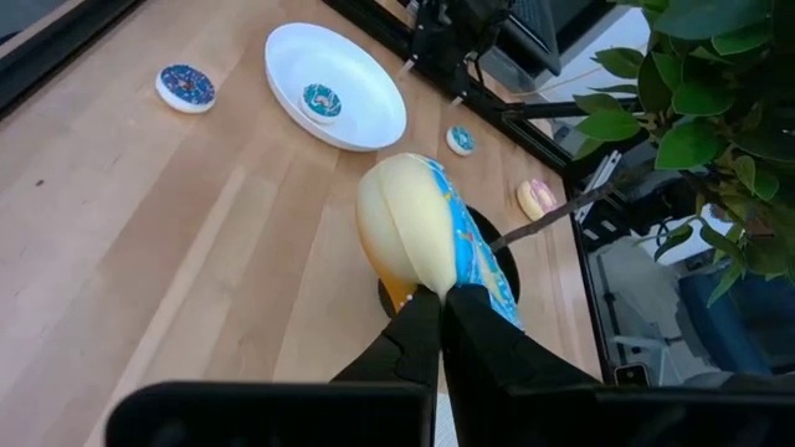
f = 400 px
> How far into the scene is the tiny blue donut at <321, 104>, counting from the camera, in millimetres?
That's 466 millimetres.
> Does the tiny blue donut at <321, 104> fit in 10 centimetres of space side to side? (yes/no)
Yes.
